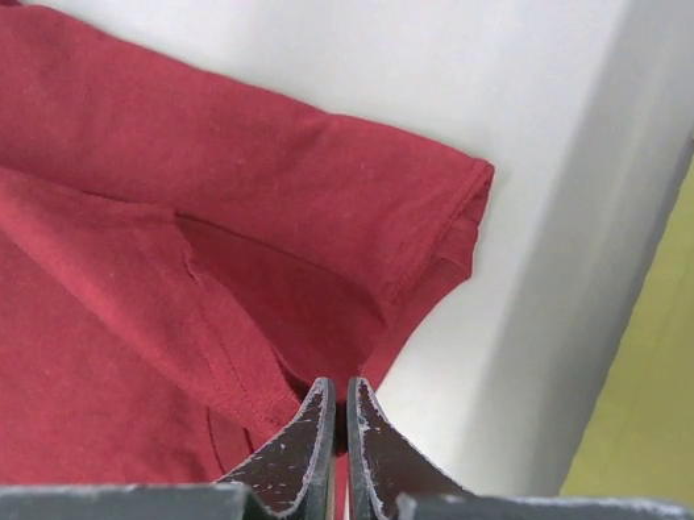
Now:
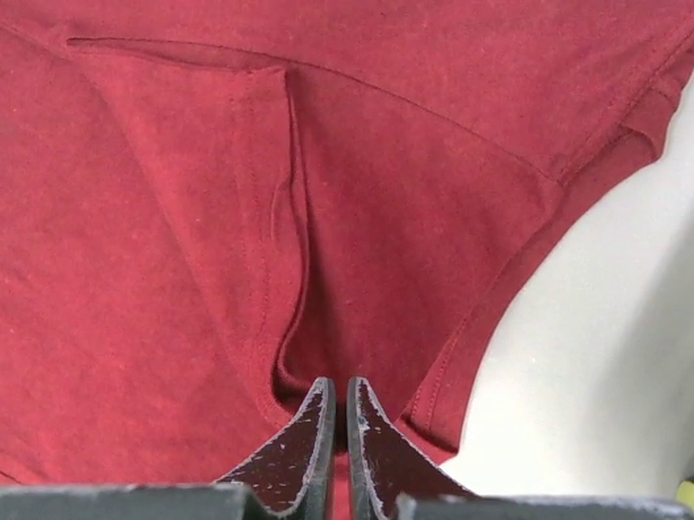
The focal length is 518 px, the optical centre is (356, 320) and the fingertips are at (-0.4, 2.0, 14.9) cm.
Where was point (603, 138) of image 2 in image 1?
[421, 267]
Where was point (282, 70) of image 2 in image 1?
[170, 208]
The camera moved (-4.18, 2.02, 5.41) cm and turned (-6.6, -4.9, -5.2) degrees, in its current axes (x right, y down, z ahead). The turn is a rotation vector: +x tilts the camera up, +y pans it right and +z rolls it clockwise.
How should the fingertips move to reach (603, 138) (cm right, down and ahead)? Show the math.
Match in image 1: (421, 267)
Lens distortion: small
Corrected for the turn = (421, 267) rotated by (6.6, 4.9, 5.2) degrees = (476, 213)
Disparity in x = 476 - 603 = -127 px
Pixels from centre = 476 - 356 = 120 px
Depth = (focal length × move right - pixels from centre × move ahead) / disparity = (518 × (-4.18) - 120 × 5.41) / (-127) = (-2165.24 - 649.2) / (-127) = -2814.44 / (-127) = 22.2 cm
Right of the camera ≈ 10.7 cm
Down from the camera ≈ -7.9 cm
Offset = (right, down, depth) - fingertips = (10.7, -7.9, 22.2) - (-0.4, 2.0, 14.9) = (11.1, -9.9, 7.3) cm
Between the fingers? no
